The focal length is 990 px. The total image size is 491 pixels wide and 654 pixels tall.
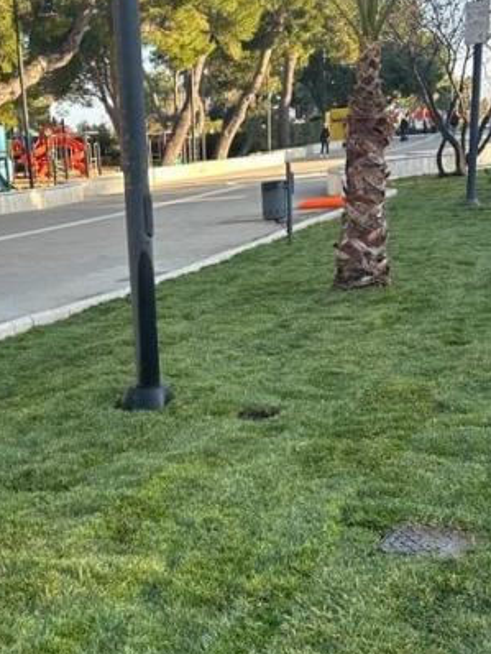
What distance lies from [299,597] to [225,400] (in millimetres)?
2841

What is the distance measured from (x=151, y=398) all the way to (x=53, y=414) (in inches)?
25.1

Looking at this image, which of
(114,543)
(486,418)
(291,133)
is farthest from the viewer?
(291,133)

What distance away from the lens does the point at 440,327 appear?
824 cm

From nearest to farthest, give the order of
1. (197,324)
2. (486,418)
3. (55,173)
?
(486,418)
(197,324)
(55,173)

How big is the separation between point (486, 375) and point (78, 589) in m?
3.78

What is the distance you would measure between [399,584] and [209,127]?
5440 cm

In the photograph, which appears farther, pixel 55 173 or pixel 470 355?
pixel 55 173

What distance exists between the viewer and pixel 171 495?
179 inches

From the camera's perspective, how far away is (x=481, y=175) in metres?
26.6

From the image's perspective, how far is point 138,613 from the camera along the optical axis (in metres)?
3.36

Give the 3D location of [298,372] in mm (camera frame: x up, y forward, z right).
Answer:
(-321, 6962, 360)

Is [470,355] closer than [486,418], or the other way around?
[486,418]

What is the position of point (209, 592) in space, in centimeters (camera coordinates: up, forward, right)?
(-96, 353, -13)

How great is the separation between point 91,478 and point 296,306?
198 inches

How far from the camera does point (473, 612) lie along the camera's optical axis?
336 centimetres

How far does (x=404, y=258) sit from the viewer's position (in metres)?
12.4

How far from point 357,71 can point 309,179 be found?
23114mm

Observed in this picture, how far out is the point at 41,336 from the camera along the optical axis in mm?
9048

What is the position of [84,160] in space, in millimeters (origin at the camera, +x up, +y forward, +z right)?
(7859, 48344, -7717)

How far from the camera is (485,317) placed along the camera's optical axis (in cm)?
855

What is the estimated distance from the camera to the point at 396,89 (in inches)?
2395
